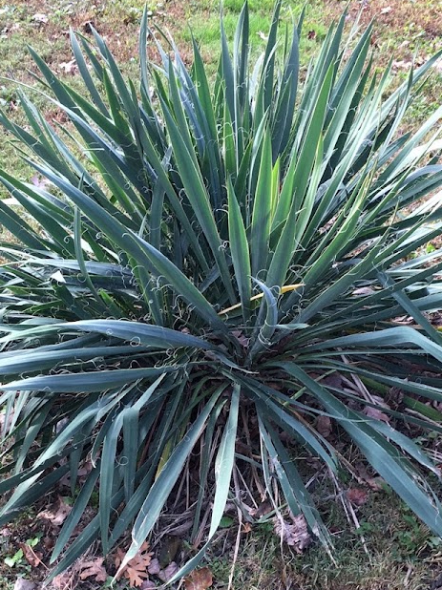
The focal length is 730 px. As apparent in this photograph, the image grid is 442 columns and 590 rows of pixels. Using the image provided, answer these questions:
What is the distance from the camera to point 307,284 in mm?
2733

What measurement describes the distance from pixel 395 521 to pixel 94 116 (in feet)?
6.64

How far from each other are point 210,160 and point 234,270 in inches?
18.6

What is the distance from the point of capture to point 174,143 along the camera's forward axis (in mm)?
2571

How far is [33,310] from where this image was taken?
3104 millimetres

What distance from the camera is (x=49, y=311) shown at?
307 cm

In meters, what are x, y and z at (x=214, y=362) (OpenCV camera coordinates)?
(-0.03, 0.27, 2.90)

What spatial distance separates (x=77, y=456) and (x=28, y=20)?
205 inches

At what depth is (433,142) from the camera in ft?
10.8

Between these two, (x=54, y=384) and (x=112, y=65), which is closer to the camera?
(x=54, y=384)

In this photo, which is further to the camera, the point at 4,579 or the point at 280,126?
the point at 280,126

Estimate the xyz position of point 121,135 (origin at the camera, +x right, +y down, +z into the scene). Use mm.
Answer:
(-403, -637, 3068)

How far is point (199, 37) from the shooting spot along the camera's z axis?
6170 mm

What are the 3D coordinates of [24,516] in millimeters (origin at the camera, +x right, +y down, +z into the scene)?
(-819, 917, 2935)

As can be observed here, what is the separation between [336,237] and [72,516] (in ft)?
4.57

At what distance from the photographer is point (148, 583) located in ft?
8.66

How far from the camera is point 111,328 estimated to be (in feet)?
7.81

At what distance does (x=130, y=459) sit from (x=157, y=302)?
22.6 inches

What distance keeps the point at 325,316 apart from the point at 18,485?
1402 mm

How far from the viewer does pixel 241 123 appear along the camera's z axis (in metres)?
3.20

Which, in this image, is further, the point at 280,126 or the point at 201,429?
the point at 280,126
